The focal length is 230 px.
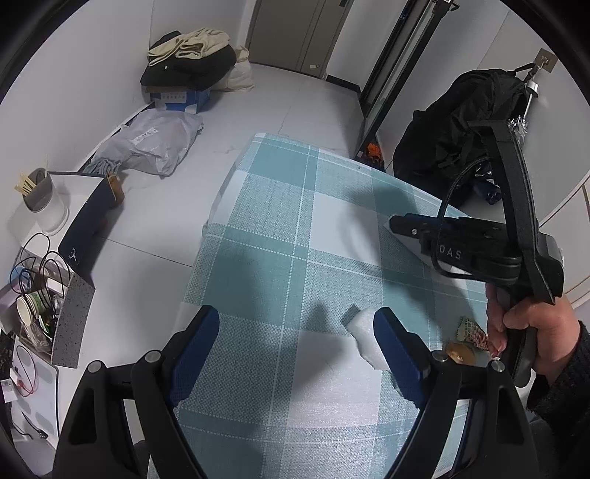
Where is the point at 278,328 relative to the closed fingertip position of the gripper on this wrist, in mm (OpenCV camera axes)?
(-11, 19, 22)

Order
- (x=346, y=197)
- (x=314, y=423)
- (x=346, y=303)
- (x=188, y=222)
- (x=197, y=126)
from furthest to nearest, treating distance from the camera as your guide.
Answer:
(x=197, y=126), (x=188, y=222), (x=346, y=197), (x=346, y=303), (x=314, y=423)

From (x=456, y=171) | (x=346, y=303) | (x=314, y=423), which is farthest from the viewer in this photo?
(x=456, y=171)

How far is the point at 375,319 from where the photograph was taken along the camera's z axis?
0.106 meters

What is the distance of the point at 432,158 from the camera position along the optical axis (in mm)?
399

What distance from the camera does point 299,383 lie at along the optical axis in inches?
5.38

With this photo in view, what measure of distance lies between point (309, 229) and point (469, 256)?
0.441ft

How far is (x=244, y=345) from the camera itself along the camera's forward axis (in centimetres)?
14.0

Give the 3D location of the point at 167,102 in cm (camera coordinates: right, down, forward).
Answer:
(-65.8, -77.3, 85.0)

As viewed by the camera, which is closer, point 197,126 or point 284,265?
point 284,265

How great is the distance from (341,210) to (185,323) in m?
0.175

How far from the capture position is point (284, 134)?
101.6cm

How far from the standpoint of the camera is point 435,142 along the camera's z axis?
1.234 ft

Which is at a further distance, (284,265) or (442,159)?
(442,159)

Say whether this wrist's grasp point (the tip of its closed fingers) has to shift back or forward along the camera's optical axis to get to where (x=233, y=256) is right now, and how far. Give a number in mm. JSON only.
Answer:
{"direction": "forward", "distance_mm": 38}

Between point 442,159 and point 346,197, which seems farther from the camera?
point 442,159

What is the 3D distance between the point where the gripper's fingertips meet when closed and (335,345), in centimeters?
5.4

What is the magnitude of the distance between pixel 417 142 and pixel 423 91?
48.5 centimetres

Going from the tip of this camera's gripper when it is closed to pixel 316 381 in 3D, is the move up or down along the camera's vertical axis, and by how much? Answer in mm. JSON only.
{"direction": "down", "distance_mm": 57}

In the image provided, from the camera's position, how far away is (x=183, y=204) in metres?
0.668

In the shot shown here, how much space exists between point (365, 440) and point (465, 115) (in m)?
0.531

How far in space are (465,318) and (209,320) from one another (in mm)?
264

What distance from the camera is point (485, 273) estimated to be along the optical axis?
105mm

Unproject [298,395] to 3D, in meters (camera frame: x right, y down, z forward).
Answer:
(0.003, 0.098, 0.132)

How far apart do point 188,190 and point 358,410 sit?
30.43 inches

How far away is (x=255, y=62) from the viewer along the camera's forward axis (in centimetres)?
167.2

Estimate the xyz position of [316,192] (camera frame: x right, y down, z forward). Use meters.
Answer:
(0.023, -0.060, 0.228)
